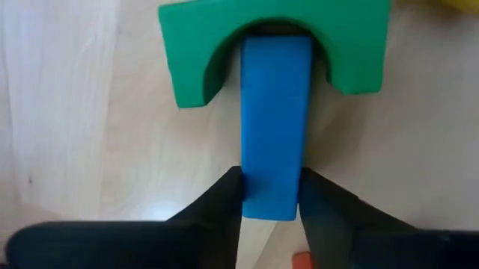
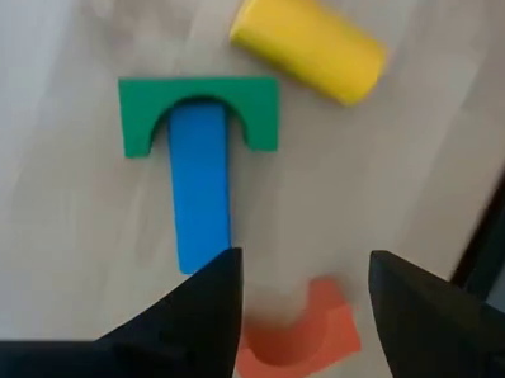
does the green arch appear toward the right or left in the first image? Right.
